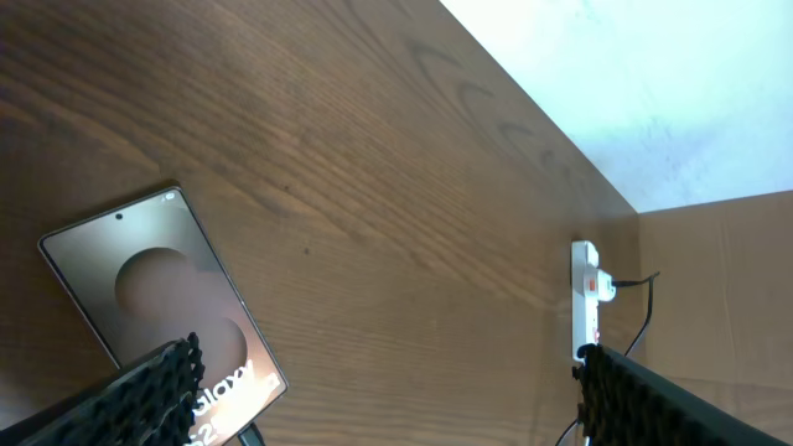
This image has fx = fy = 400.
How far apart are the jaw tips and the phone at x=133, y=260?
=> approx. 8.1 inches
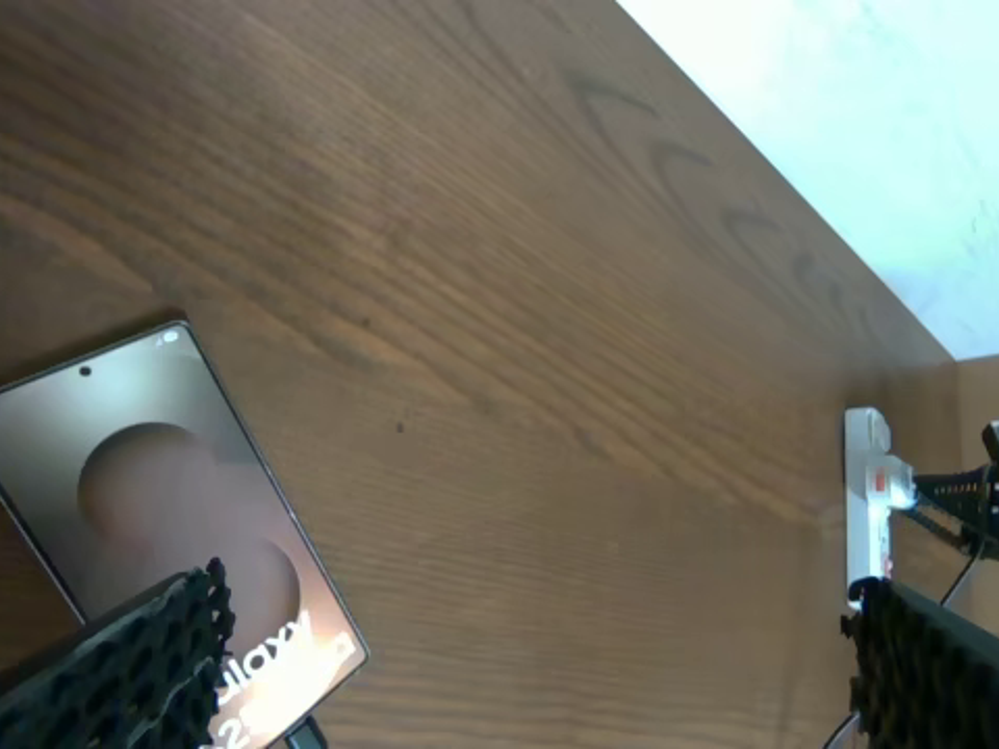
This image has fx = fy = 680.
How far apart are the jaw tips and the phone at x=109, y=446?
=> approx. 8.1 inches
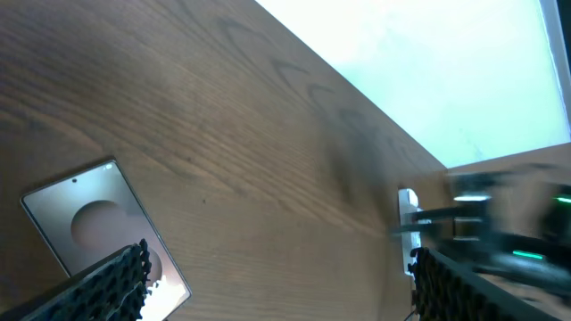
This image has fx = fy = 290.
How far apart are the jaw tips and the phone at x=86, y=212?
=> approx. 9.4 inches
